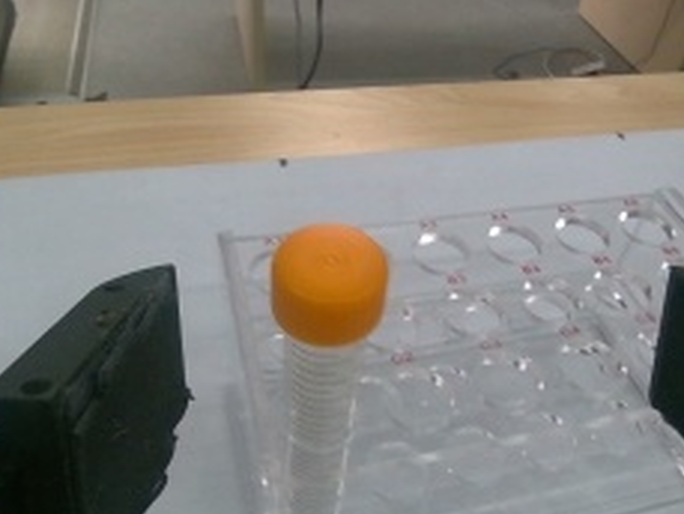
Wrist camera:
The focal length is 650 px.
Operator: What gripper opening do I need for the orange cap?
Robot: 0.8 inches
